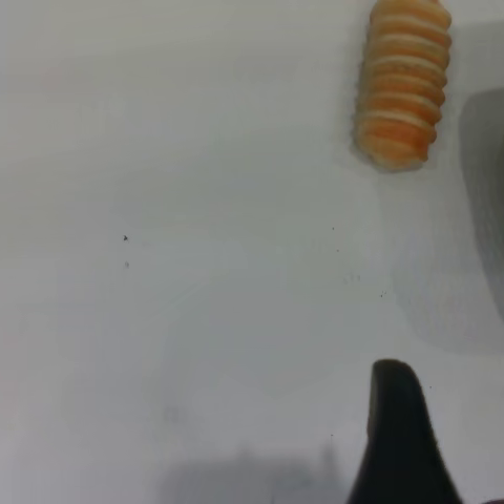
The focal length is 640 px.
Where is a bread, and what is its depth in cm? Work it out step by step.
Location: (401, 84)
Edges: (359, 78), (445, 89)
Size in pixels = sqrt((445 - 359)**2 + (89 - 78)**2) = 87 px
Actual size ~ 6.4 cm
Depth = focal length * actual size / size in pixels = 640 * 6.4 / 87 = 47.1 cm
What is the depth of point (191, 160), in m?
0.491
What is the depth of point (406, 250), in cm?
47.3
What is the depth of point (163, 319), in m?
0.456
